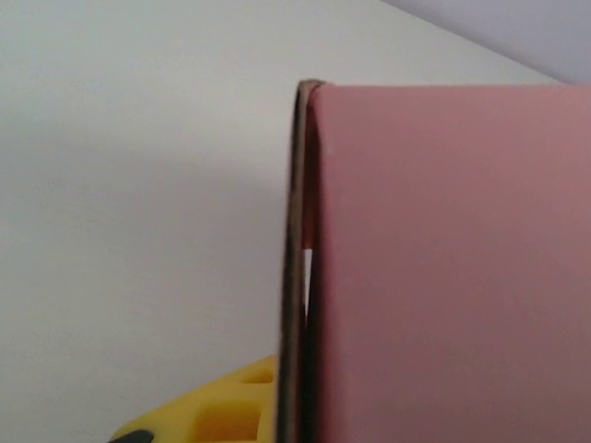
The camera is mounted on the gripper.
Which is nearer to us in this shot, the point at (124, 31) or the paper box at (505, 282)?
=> paper box at (505, 282)
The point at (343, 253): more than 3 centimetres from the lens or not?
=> Yes.
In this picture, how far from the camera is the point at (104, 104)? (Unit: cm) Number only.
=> 28.2
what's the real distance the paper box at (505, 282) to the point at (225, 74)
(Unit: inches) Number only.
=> 12.3
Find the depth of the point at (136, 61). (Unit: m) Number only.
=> 0.311
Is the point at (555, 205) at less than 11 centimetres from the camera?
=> Yes.
